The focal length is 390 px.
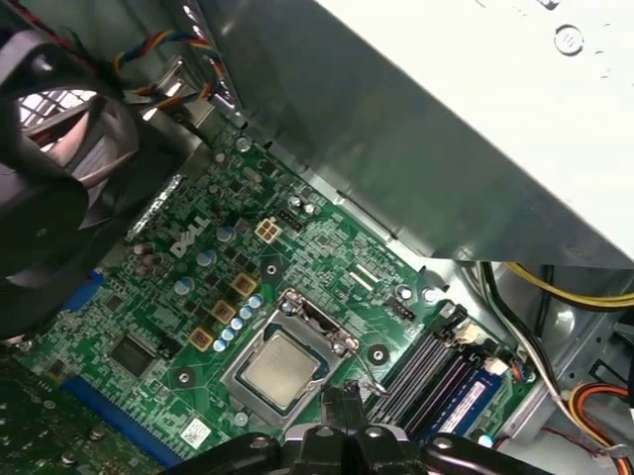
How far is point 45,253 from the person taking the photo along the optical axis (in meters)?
0.127

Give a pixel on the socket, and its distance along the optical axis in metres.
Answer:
(315, 321), 0.215 metres

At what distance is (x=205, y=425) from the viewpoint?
0.213 meters

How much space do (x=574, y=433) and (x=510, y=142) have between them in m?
0.235

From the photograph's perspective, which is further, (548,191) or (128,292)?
(128,292)

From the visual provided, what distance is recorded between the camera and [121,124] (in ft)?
0.453

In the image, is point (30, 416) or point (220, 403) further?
point (220, 403)

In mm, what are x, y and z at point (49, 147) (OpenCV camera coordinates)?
(-90, -32, 129)

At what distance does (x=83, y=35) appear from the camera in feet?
0.413

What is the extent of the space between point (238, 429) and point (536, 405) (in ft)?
0.562

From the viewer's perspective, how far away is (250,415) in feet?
0.697

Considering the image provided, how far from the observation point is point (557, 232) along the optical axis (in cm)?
8.9

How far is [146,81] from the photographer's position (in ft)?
0.545

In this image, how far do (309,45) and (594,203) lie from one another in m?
0.072

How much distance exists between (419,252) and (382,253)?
0.021 meters

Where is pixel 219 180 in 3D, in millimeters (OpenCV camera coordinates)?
(-54, -34, 217)

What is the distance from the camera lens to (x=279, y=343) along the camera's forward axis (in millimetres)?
210
